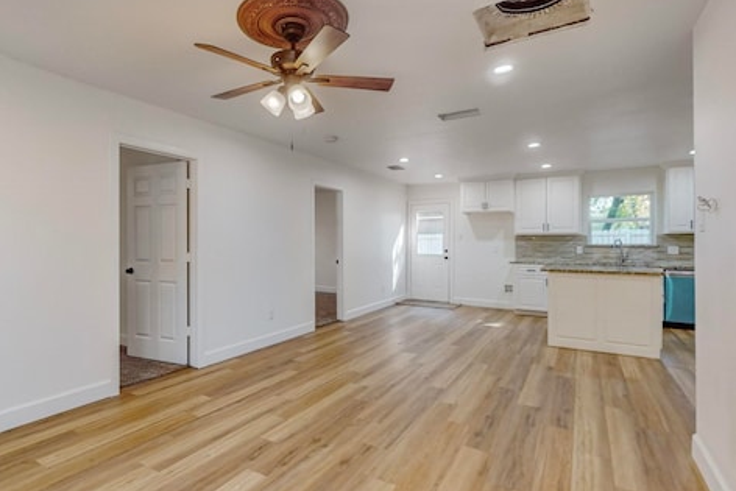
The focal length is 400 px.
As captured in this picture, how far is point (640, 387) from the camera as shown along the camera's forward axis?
3.64 m

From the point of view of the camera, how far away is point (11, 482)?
6.64ft

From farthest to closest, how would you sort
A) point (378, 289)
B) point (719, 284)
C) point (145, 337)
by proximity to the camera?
point (378, 289) → point (145, 337) → point (719, 284)

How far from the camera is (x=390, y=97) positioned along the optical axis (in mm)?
3298

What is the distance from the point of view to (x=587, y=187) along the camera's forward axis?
6999 millimetres

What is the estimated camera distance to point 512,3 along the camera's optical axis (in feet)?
6.96

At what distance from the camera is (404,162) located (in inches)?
237

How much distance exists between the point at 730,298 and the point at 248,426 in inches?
108

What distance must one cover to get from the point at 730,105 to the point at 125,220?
198 inches

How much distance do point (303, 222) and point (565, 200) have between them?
4464mm

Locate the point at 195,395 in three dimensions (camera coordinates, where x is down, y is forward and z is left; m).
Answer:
(1.23, 3.22, 1.42)

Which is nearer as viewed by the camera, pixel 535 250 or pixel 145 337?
pixel 145 337

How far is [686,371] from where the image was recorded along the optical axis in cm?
409

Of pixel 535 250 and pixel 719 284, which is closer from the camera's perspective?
pixel 719 284

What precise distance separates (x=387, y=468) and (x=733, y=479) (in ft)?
5.14

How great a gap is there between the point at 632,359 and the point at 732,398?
9.73 ft

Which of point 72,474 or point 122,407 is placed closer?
point 72,474

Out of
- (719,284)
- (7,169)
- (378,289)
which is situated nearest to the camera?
(719,284)

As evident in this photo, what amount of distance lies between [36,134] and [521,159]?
5549mm

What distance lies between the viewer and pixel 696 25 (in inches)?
90.1

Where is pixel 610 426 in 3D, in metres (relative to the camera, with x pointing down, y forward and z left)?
(1.25, 2.88, -1.67)

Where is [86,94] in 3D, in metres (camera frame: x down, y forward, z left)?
(-1.17, 2.97, 2.18)

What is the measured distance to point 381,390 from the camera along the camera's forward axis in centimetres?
343
